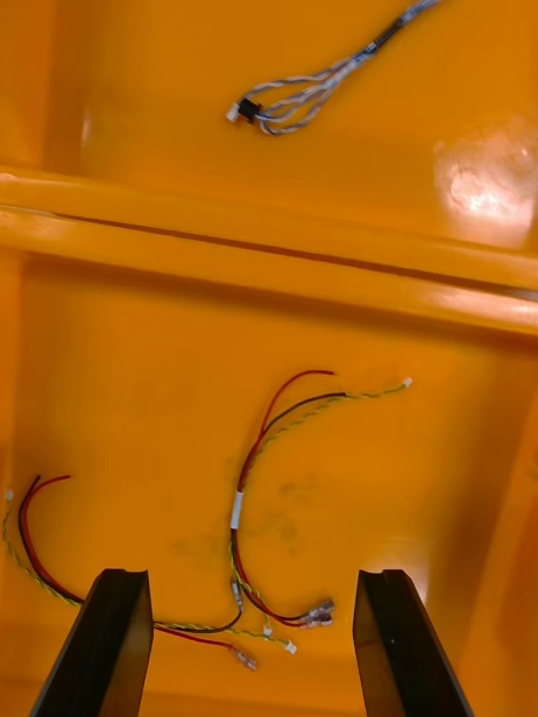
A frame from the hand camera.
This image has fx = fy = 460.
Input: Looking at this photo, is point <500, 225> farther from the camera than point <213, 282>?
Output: yes
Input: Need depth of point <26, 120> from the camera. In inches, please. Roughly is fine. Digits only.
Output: 9
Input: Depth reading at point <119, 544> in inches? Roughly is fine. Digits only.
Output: 11
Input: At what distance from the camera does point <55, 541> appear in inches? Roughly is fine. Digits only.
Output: 11
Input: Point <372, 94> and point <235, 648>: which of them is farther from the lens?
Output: point <235, 648>
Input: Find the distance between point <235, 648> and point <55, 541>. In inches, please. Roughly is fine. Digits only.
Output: 5
